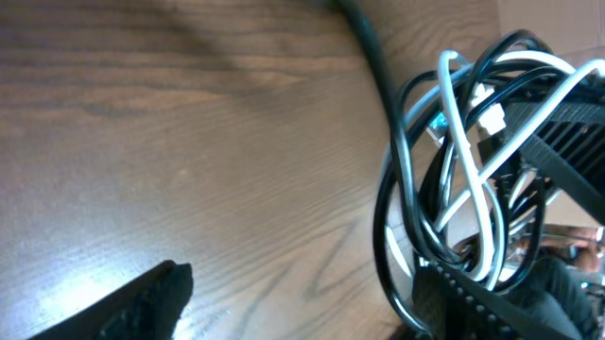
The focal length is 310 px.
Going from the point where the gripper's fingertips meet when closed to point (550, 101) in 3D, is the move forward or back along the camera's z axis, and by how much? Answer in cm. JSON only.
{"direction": "forward", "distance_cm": 2.9}

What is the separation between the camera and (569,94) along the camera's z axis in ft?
0.426

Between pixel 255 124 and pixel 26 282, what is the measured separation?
201mm

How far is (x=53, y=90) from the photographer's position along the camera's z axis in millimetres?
198

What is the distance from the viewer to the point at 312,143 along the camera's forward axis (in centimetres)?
34.3

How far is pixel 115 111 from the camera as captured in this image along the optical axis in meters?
0.221

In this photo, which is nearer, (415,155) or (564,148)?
(564,148)

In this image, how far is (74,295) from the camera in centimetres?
20.6

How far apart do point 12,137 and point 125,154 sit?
6.1 centimetres

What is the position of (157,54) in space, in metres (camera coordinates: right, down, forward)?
(-0.115, -0.091, 0.238)

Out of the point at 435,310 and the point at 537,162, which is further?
the point at 537,162

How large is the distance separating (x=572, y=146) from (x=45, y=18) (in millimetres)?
304

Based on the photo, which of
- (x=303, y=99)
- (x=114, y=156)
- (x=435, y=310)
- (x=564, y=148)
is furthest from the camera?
(x=303, y=99)

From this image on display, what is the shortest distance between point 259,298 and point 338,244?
117 mm

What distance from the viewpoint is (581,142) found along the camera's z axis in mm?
133

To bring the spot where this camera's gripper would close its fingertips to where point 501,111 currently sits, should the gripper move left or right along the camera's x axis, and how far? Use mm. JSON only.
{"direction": "right", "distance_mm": 87}

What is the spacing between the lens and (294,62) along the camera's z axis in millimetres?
326

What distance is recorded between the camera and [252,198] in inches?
11.59

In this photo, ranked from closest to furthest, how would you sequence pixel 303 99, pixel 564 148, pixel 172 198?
pixel 564 148, pixel 172 198, pixel 303 99

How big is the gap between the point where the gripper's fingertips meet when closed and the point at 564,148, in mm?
130

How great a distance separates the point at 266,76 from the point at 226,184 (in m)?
0.113

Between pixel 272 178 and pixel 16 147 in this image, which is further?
pixel 272 178

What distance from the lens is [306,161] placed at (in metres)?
0.338

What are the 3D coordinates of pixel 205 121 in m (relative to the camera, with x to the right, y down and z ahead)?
(-0.085, -0.042, 0.264)

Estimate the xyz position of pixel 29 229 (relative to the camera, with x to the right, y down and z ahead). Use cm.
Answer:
(-17.3, 3.7, 19.1)

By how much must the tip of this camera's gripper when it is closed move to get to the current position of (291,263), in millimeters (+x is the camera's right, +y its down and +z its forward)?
(-13, 65, 230)

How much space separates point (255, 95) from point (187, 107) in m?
0.068
